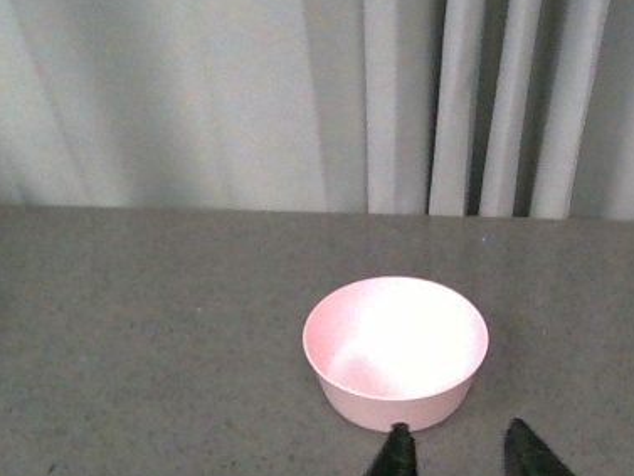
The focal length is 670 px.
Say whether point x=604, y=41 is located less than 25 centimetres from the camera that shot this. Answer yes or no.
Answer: No
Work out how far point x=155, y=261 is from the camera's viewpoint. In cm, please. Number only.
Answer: 60.7
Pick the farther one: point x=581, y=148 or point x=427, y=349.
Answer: point x=581, y=148
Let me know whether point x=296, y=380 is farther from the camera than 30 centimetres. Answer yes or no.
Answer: Yes
